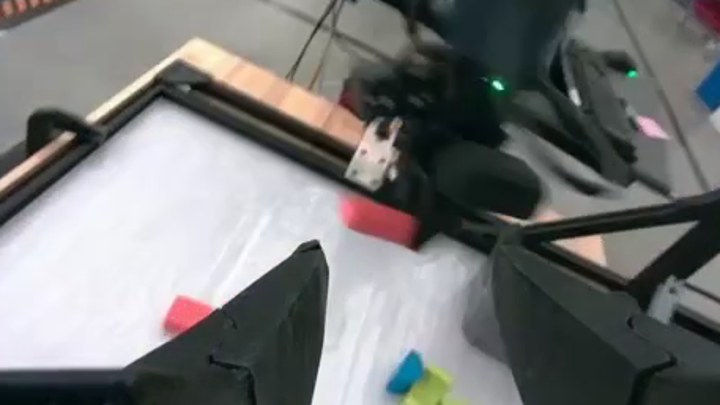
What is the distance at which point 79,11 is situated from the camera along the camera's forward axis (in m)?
2.101

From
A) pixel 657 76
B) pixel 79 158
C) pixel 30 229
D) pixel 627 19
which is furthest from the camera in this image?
pixel 627 19

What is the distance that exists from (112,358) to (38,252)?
0.131 metres

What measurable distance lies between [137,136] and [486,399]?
20.09 inches

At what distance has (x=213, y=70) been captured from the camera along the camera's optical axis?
0.774 meters

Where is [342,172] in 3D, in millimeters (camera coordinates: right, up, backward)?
(-24, 42, -706)

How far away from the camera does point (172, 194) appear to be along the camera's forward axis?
0.591 metres

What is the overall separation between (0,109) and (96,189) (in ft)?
4.611

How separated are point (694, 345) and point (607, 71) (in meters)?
1.299

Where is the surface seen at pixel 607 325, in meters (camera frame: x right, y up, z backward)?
(0.034, -0.017, -0.070)

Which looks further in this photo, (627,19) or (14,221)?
(627,19)

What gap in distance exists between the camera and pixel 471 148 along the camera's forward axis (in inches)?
13.68

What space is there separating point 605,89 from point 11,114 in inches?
68.78

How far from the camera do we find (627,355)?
0.203ft

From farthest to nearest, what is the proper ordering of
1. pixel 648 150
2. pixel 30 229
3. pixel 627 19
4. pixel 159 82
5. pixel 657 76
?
1. pixel 627 19
2. pixel 657 76
3. pixel 648 150
4. pixel 159 82
5. pixel 30 229

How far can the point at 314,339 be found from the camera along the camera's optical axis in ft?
0.306

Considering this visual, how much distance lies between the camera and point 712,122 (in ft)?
12.752

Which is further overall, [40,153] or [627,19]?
[627,19]

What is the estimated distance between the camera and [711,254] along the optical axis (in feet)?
2.047

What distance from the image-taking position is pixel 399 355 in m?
0.556

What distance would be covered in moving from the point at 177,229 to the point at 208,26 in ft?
6.813

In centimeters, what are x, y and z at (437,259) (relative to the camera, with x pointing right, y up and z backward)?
(10.2, -7.4, -67.5)
